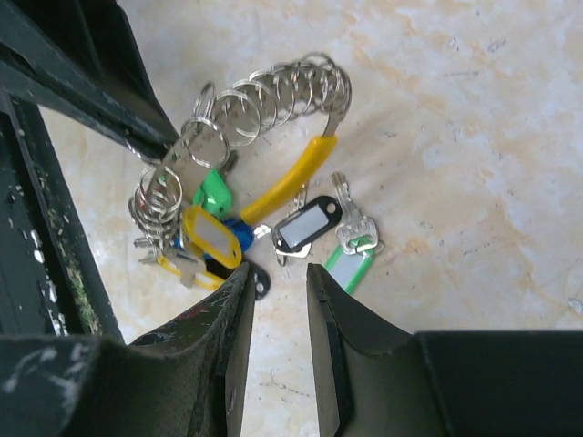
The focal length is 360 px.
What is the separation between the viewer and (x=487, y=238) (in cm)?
20.2

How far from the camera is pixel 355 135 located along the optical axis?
0.229 m

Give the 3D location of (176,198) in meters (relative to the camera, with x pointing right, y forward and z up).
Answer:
(-0.052, 0.161, 0.010)

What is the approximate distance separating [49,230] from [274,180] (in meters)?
0.207

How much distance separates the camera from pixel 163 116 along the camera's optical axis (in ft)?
0.520

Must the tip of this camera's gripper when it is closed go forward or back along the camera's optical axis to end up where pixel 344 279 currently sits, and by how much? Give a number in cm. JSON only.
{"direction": "forward", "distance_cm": 6.9}

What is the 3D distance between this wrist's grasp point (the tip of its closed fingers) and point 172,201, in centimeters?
5.9

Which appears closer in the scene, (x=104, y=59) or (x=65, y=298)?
(x=104, y=59)

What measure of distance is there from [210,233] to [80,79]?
0.279ft

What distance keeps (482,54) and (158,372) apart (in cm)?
24.7

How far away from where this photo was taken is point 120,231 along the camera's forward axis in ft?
0.875

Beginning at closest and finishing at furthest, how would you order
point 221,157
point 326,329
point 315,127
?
point 326,329 → point 221,157 → point 315,127

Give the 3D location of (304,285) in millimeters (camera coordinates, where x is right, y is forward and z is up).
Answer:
(8, 226, -40)

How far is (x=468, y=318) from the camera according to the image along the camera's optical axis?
0.654ft

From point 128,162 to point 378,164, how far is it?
186 millimetres

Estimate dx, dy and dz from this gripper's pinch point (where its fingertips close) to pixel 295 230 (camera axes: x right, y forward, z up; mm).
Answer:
(6, 80, 14)

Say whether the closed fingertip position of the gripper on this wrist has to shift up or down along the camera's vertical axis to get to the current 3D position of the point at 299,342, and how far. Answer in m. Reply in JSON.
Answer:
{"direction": "down", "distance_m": 0.055}

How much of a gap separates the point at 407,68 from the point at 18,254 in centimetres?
32.7

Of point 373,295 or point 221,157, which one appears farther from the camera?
point 373,295

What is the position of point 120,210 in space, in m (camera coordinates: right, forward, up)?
(-0.129, 0.269, 0.008)

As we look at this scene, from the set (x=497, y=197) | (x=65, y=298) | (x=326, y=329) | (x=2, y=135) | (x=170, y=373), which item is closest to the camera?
(x=170, y=373)

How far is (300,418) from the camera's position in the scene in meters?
0.217

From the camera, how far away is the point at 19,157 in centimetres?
31.3

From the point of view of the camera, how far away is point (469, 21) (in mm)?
219

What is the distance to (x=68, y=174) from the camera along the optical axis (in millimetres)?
286

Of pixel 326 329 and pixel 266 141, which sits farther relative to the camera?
pixel 266 141

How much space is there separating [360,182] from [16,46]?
176 mm
